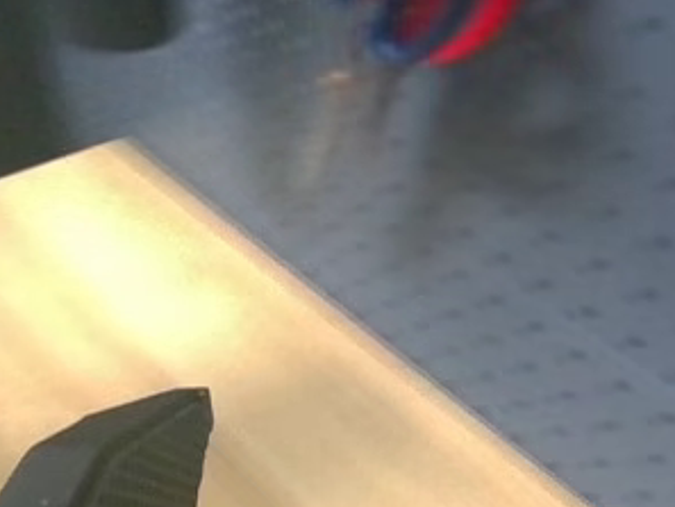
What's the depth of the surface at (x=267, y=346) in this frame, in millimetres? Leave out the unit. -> 481
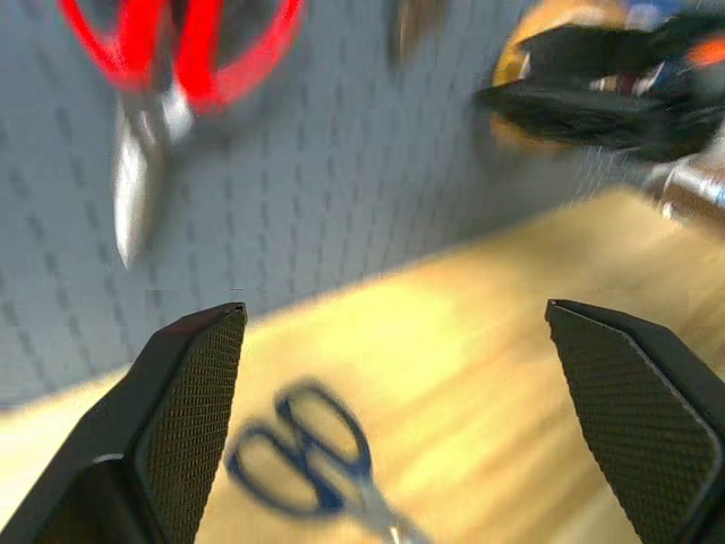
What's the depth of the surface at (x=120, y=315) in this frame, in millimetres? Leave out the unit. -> 289
